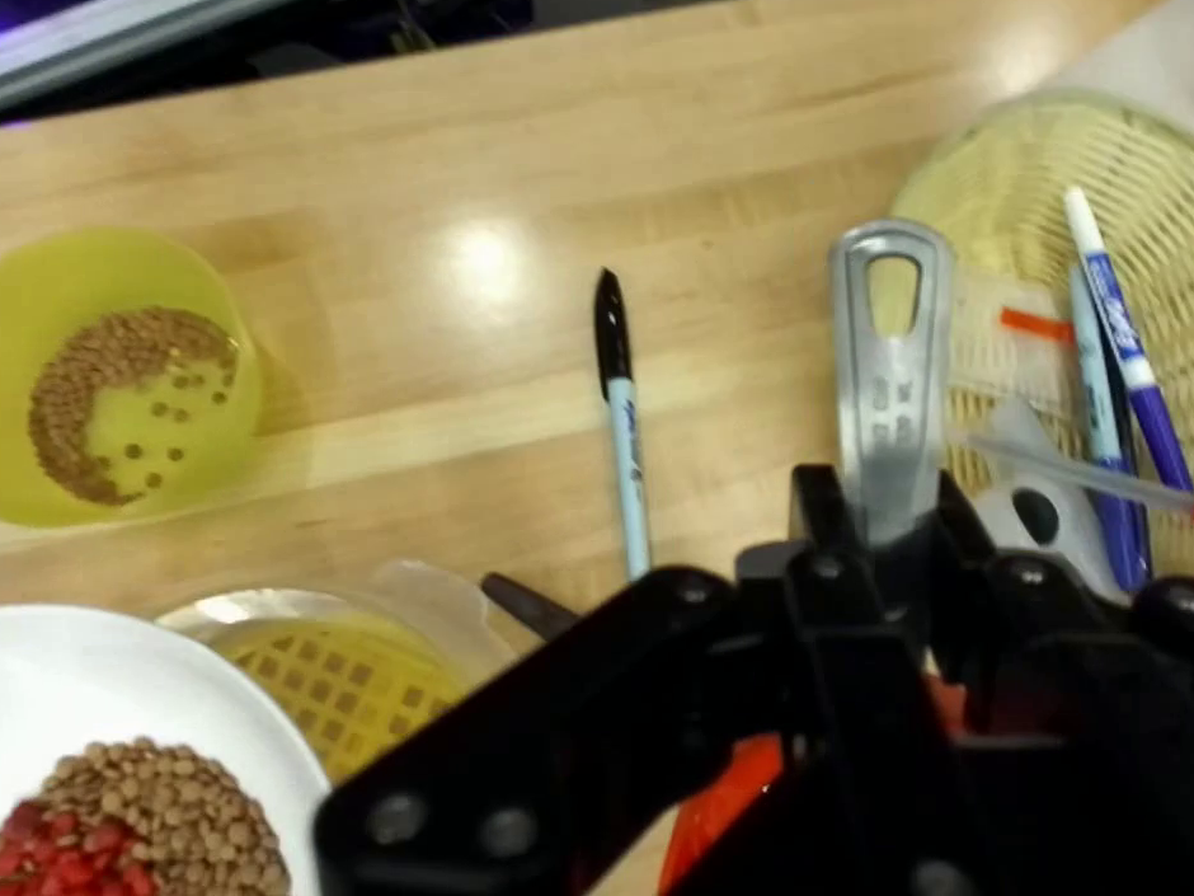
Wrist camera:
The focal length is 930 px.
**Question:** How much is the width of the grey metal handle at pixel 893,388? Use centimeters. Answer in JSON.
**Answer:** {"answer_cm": 1.8}

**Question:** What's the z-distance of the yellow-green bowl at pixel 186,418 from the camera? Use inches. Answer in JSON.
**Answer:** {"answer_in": 14.9}

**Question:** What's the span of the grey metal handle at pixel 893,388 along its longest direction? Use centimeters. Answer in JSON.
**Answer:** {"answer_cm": 5.2}

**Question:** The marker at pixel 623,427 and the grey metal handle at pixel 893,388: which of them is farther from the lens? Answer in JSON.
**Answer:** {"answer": "marker"}

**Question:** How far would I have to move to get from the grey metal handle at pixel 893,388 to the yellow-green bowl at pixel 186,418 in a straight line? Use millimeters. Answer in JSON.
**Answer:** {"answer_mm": 336}

